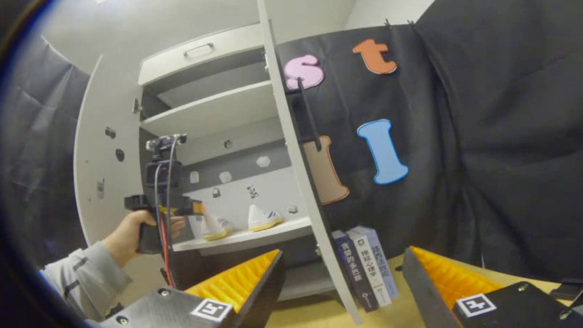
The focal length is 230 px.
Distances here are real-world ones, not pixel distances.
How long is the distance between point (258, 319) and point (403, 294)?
2.019 feet

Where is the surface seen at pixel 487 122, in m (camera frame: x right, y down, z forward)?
(0.766, -0.192, 0.627)

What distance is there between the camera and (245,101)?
69.3 cm

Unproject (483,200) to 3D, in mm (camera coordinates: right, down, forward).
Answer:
(846, 198, 726)

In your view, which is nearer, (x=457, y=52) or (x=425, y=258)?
(x=425, y=258)

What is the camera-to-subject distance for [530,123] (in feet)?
1.344

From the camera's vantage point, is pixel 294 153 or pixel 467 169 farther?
pixel 467 169

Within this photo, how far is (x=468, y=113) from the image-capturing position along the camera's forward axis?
28.73 inches

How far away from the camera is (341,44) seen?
1.018 metres

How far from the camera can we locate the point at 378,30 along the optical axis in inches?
39.16

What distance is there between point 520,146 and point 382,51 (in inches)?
33.33

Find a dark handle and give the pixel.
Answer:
[311,119]

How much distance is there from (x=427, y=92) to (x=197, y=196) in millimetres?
1126

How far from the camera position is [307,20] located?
2.006m

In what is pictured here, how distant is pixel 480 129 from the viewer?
675mm

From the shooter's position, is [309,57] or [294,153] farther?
[309,57]

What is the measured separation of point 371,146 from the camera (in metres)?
0.894

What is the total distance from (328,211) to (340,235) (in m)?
0.379
